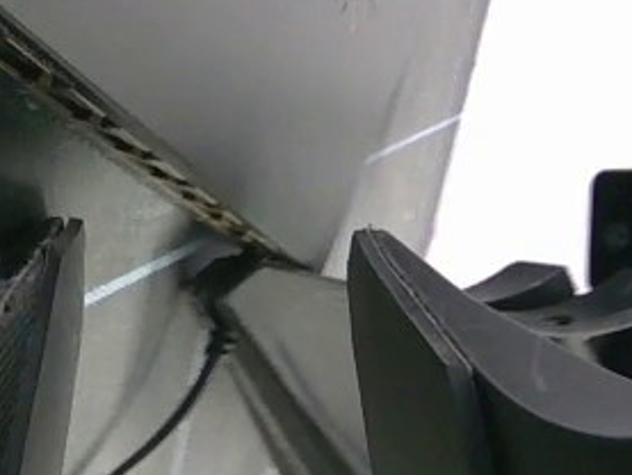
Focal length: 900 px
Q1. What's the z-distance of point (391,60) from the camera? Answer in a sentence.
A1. It's roughly 20.8 centimeters from the lens.

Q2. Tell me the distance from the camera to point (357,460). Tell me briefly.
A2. Roughly 19.6 centimeters from the viewpoint.

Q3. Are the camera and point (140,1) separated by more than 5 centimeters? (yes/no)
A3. Yes

